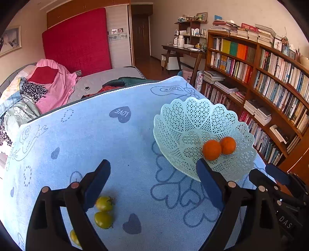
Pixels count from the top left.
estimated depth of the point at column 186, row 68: 223cm
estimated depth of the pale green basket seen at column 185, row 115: 28cm
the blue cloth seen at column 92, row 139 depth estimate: 26cm
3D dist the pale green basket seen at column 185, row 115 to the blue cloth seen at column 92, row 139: 23cm
